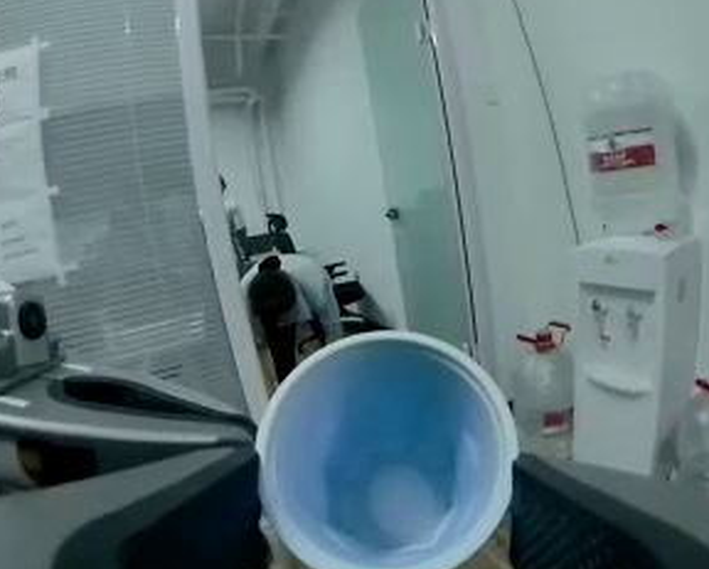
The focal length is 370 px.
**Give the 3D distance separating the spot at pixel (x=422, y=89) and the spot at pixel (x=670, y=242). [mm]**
1119 millimetres

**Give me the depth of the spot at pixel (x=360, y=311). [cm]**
331.5 centimetres

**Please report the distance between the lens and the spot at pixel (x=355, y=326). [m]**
3.136 metres

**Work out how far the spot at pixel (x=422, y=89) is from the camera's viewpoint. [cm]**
144.0 centimetres

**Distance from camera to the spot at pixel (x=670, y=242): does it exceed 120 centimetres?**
no

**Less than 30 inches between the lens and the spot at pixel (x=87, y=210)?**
no

